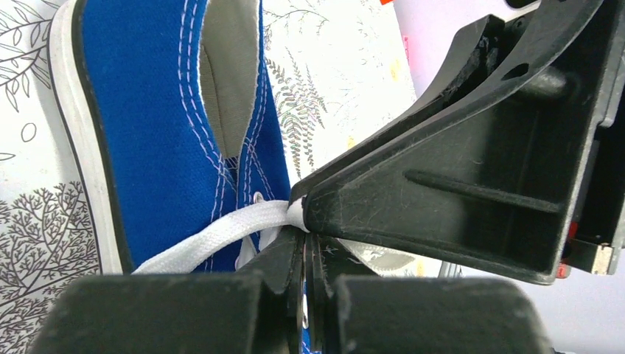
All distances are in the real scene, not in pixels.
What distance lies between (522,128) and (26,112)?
0.576 feet

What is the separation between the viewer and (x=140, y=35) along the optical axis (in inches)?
3.95

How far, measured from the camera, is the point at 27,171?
11.1 centimetres

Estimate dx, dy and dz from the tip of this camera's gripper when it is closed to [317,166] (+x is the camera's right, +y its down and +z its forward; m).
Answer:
(0.005, -0.031, 0.122)

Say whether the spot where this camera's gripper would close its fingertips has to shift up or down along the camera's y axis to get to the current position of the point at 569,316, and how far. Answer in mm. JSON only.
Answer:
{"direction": "down", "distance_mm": 251}

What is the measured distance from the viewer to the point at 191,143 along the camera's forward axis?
0.327 ft

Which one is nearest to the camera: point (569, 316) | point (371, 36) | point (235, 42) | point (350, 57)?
point (235, 42)

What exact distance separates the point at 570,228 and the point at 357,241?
0.078m

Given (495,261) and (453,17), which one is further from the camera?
(453,17)

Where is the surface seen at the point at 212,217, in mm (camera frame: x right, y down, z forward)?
(-34, 12, 107)

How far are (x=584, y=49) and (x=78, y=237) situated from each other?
18.9 cm

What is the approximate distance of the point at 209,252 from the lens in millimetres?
102

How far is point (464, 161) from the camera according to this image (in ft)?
0.343

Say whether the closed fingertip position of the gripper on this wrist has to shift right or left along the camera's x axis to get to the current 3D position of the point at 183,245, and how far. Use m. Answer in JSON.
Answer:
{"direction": "left", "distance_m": 0.039}

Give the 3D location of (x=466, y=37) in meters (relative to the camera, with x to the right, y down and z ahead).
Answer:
(0.069, -0.064, 0.141)

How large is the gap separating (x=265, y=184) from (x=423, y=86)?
57.0cm

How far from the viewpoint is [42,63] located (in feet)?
0.393

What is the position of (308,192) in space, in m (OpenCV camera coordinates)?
(-0.002, 0.004, 0.107)

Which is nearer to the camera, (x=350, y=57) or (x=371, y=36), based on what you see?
(x=350, y=57)

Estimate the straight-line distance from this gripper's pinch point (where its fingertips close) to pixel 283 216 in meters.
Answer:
0.036

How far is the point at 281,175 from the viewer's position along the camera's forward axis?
0.471 feet

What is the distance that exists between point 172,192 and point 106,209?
0.031 m

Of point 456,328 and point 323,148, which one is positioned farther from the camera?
point 323,148

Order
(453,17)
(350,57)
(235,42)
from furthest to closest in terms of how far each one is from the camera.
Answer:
1. (453,17)
2. (350,57)
3. (235,42)

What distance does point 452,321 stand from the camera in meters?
0.030

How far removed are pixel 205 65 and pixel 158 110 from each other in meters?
0.063

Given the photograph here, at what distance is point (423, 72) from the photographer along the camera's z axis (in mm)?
613
